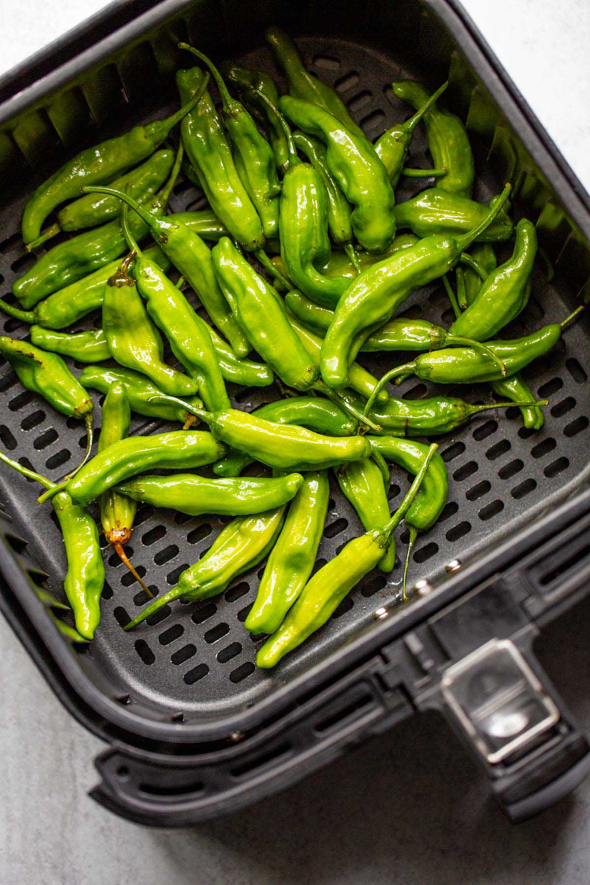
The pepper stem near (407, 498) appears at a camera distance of 0.450 m.
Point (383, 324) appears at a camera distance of 0.474 m.
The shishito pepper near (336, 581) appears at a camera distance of 0.457 m.
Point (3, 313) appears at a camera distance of 0.496 m.
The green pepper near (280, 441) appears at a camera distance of 0.452 m.
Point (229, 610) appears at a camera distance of 0.476 m.
